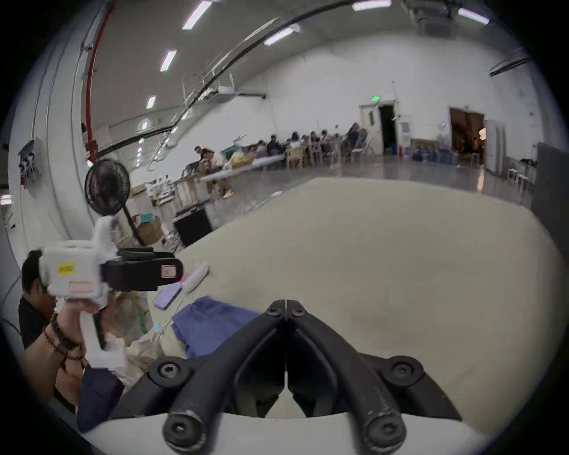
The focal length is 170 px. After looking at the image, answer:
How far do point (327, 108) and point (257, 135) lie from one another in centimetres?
429.1

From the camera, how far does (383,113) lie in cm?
472.1

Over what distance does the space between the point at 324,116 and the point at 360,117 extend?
1.58m

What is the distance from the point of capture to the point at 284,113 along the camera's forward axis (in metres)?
7.03

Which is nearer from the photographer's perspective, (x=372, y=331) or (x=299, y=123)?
(x=372, y=331)

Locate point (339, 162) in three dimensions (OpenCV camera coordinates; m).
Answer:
(1.679, -1.998, 4.724)

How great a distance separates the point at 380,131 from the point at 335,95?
2.31 m

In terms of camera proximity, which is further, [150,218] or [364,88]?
[364,88]

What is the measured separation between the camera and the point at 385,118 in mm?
4782

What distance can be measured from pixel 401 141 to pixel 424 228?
6457mm

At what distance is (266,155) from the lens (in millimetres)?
5976

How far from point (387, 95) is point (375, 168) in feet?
11.51

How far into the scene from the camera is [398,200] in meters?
0.73

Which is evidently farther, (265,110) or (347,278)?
(265,110)

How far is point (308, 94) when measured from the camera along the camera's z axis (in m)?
5.84

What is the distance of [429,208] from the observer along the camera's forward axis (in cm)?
59.7

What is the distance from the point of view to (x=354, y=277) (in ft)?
1.30

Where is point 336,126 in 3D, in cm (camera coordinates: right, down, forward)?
(218.7, -422.0, 601.4)

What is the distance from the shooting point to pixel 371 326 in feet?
0.88

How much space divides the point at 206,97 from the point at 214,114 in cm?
326.0

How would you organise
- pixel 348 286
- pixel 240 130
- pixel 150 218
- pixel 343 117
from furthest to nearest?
pixel 240 130 → pixel 343 117 → pixel 150 218 → pixel 348 286

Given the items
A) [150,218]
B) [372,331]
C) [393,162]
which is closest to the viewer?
[372,331]

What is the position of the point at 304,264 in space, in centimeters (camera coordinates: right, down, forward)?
(5.9, 10.8, 48.5)
